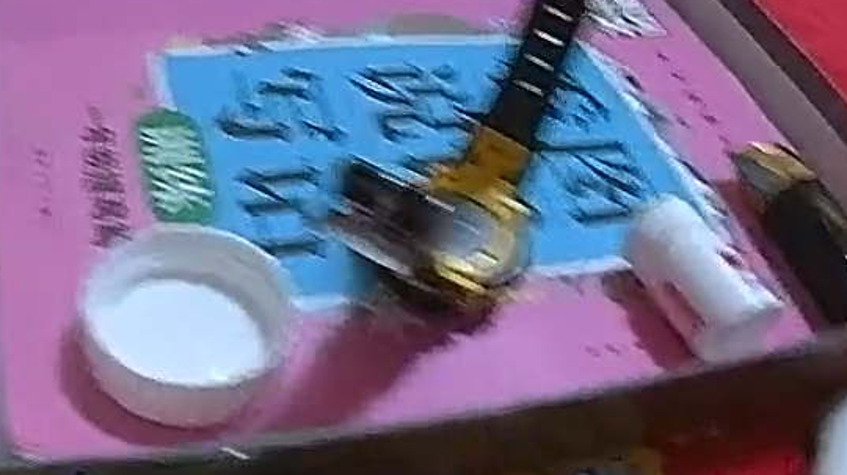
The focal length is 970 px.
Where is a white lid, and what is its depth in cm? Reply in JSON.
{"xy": [190, 326], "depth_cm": 22.8}
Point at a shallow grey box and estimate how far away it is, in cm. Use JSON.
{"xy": [825, 119], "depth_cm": 32.5}
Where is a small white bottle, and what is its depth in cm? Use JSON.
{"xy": [700, 276], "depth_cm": 24.7}
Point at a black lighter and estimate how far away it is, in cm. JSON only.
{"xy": [817, 229], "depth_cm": 27.8}
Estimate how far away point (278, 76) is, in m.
0.32
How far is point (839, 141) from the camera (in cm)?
31.8
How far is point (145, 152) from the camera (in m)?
0.28
